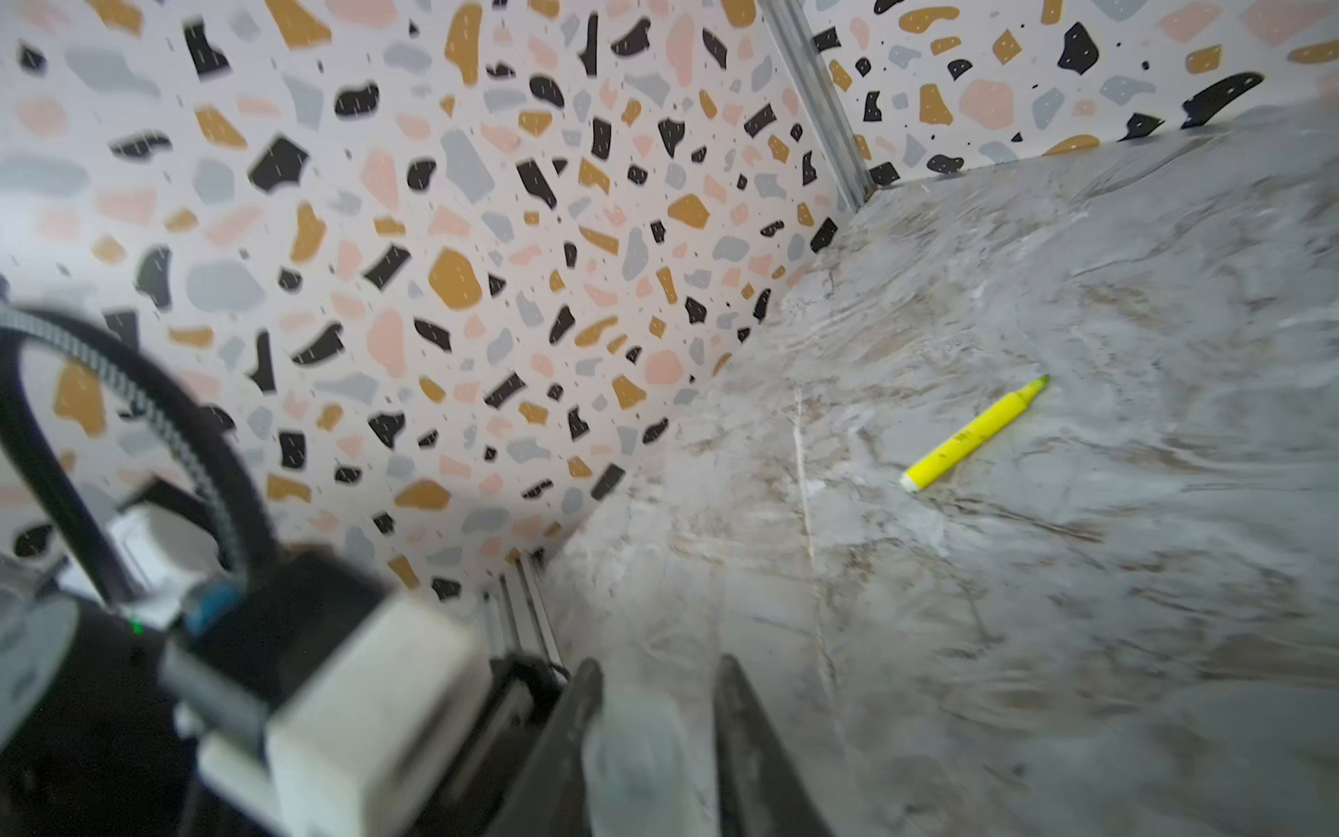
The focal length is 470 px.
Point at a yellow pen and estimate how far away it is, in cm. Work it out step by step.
Pixel: (1011, 405)
Edges: (903, 488), (1048, 378)
Apparent size = sqrt((1048 - 903)^2 + (488 - 378)^2) = 182 px
True size ≈ 12.5 cm
Distance = focal length * true size / apparent size = 470 * 12.5 / 182 = 32.3 cm
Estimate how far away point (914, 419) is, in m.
0.395
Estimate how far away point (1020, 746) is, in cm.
23.2
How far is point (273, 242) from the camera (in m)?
0.485
